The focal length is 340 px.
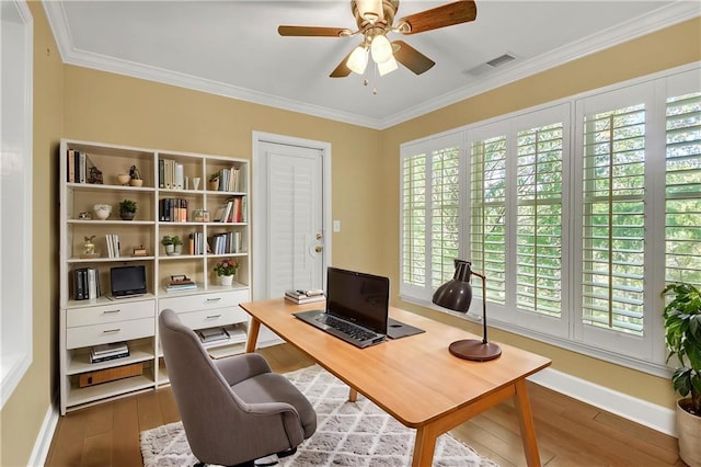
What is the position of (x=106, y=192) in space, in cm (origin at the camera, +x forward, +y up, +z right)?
(270, 32, -191)

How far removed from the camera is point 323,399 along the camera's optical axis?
243 centimetres

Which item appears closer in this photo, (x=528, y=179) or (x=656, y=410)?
(x=656, y=410)

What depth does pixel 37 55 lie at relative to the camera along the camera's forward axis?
1.80 metres

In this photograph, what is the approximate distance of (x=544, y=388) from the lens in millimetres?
2645

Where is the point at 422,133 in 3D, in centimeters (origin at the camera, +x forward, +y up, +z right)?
(373, 109, 78)

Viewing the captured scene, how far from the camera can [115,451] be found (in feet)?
6.24

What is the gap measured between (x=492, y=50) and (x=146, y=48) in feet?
8.35

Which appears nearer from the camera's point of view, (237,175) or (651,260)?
(651,260)

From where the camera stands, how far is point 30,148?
166cm

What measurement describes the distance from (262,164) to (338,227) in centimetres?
111

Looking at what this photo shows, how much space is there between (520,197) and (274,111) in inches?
97.1

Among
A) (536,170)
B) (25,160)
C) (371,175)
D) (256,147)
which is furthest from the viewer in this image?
(371,175)

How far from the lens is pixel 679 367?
79.4 inches

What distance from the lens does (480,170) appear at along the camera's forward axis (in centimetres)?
308

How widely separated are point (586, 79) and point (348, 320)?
2362 millimetres

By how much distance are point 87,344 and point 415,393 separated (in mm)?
2326

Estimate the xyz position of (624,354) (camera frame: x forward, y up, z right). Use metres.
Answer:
(2.22, -0.78, 1.77)

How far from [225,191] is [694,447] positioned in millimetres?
3460

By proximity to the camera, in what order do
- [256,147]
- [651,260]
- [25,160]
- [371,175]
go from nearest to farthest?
1. [25,160]
2. [651,260]
3. [256,147]
4. [371,175]

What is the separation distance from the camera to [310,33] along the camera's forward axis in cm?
177

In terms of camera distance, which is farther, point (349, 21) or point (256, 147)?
point (256, 147)

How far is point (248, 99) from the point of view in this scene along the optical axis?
10.9ft
